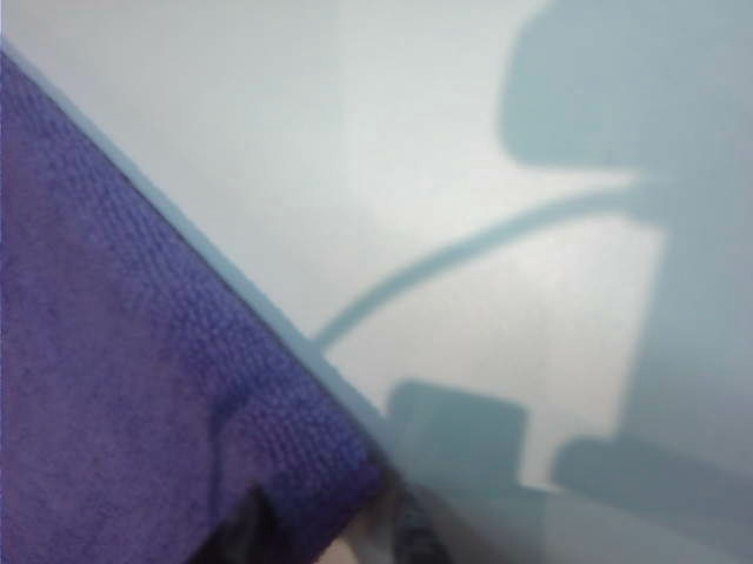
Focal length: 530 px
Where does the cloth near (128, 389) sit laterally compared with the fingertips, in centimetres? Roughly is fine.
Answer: left by 5 cm
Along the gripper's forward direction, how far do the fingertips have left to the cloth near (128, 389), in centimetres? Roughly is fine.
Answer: ~3 cm
